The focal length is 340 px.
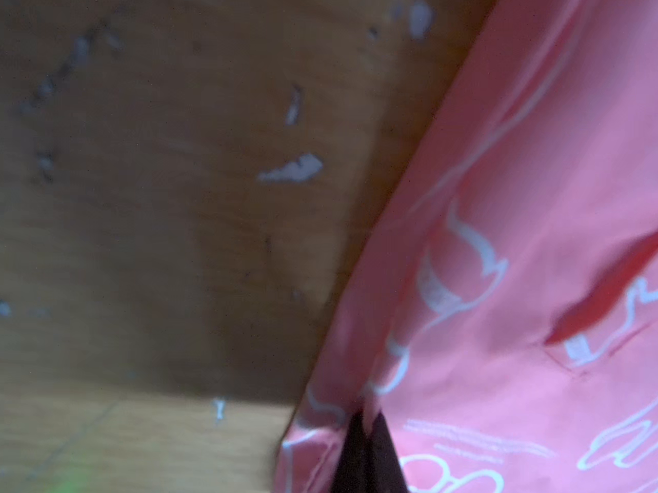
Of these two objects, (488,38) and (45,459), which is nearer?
(488,38)

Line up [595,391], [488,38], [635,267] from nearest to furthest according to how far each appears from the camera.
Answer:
[488,38] < [635,267] < [595,391]

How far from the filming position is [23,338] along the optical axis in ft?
0.275

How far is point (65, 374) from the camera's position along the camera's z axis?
0.090 m

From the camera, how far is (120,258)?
7.5 centimetres

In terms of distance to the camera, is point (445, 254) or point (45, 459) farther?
point (45, 459)

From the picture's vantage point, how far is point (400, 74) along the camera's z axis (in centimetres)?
5.9

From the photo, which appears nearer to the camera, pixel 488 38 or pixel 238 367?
pixel 488 38

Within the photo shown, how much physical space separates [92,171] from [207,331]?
0.042 metres

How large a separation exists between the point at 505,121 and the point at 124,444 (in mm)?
127

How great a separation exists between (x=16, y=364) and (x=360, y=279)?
0.084 m

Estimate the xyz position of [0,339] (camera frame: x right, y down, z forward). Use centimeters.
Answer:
(-7.4, 1.9, 8.4)

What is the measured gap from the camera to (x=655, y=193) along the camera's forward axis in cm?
6.8

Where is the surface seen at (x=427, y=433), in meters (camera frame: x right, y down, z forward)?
(0.031, 0.053, 0.106)

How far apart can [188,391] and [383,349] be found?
0.177 ft

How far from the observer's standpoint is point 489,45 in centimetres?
5.8

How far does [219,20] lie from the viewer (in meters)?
0.054

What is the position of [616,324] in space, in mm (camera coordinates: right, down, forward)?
(76, 19, 86)

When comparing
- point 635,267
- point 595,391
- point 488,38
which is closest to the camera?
point 488,38

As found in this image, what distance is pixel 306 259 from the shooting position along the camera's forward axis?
0.079 m

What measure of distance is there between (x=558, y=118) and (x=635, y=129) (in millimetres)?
17

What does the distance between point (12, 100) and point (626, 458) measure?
20.0 centimetres

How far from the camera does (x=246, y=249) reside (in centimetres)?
7.5
